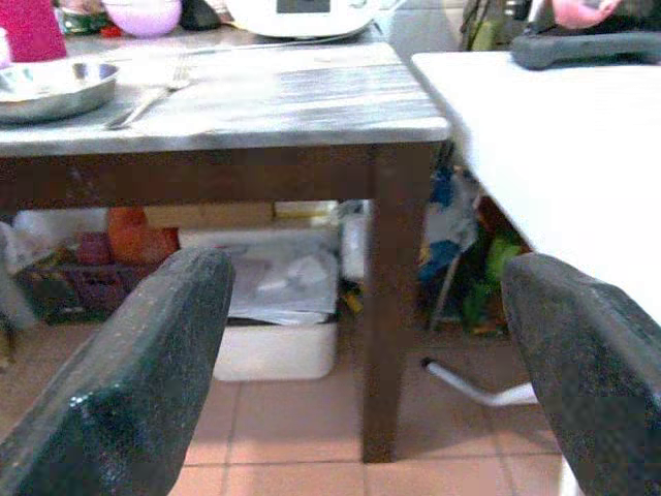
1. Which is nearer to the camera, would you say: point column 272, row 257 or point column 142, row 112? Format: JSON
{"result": "point column 142, row 112"}
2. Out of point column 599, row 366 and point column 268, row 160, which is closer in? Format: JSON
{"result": "point column 599, row 366"}
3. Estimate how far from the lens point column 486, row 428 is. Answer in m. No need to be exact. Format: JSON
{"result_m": 0.89}
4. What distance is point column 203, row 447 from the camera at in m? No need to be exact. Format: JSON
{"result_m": 0.87}
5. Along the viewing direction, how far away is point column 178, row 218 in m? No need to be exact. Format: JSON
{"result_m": 0.99}
